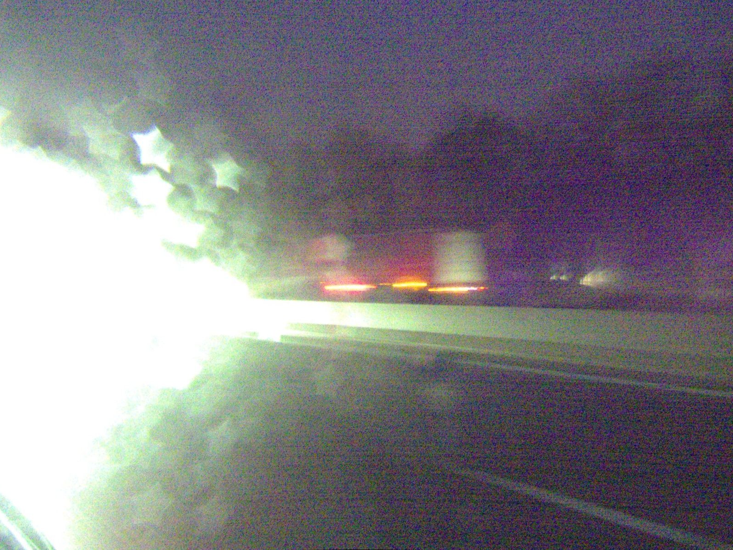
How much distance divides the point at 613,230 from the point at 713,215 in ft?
20.2

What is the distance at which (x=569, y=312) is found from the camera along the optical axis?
8223mm

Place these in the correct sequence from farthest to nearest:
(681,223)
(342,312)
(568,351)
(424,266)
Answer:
(681,223), (424,266), (342,312), (568,351)

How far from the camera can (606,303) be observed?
8.13 meters

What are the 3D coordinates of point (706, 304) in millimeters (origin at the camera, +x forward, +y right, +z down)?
(7042, 5224, 434)

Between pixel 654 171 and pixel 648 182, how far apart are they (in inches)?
42.5

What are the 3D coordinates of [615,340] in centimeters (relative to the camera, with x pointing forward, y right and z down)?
(760, 413, 106)

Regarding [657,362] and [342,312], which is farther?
[342,312]

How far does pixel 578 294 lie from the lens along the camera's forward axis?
8461 millimetres

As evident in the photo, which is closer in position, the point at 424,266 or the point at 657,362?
the point at 657,362

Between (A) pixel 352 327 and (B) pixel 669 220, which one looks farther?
(B) pixel 669 220

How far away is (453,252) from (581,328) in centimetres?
1578

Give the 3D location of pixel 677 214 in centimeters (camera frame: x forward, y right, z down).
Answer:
(3516, 2390, -448)

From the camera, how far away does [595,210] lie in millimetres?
36944

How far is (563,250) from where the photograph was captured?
35891 millimetres

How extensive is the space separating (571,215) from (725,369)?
138 feet

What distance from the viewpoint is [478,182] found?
46043 millimetres

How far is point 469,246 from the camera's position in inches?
905

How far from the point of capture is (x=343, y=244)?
95.0ft

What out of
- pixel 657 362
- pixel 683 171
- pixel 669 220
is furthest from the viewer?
pixel 683 171

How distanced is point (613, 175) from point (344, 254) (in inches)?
1253

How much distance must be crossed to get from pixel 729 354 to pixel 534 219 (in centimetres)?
3728

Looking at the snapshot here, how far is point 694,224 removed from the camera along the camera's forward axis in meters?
35.0
